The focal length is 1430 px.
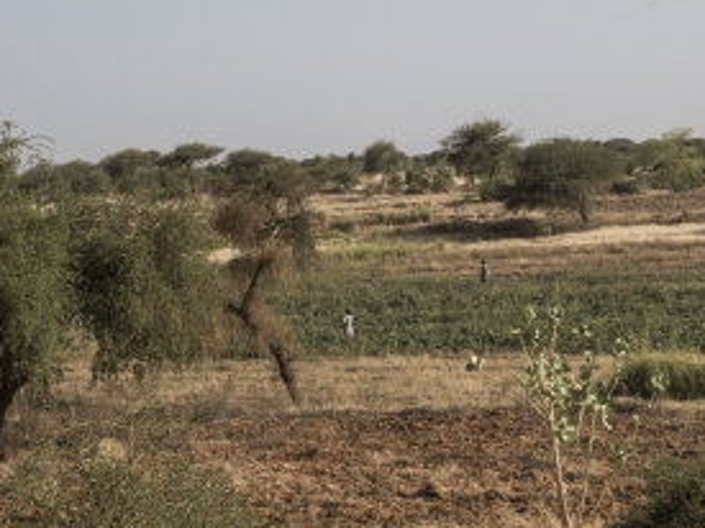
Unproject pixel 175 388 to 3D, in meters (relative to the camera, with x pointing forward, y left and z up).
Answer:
(29.35, 3.54, -2.51)

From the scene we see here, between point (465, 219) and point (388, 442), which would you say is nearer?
point (388, 442)

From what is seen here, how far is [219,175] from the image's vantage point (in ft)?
91.3

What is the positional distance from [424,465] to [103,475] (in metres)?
13.3

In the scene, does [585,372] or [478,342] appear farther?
[478,342]

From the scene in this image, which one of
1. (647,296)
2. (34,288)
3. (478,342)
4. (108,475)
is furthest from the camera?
(647,296)

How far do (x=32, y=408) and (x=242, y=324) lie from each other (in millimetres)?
4468

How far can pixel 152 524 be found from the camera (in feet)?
21.6

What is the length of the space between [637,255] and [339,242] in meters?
16.6

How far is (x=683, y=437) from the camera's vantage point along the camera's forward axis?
66.2ft

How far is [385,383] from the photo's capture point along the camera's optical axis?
96.2 ft

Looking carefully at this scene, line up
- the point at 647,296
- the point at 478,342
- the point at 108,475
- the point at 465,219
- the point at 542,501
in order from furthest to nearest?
the point at 465,219
the point at 647,296
the point at 478,342
the point at 542,501
the point at 108,475

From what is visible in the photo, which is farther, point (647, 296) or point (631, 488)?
point (647, 296)

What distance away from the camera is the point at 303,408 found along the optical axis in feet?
87.3

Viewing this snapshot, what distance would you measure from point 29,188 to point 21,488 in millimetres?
17281

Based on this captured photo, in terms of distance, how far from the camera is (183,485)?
271 inches

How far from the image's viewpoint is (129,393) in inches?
1066

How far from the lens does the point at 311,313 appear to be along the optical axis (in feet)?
150

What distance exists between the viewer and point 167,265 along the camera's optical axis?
910 inches

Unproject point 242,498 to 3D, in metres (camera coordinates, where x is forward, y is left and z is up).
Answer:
(7.42, 0.56, -1.20)

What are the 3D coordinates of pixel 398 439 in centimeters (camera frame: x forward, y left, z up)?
(2226, -72, -273)

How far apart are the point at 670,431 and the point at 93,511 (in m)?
15.5

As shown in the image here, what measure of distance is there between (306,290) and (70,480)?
43874 millimetres
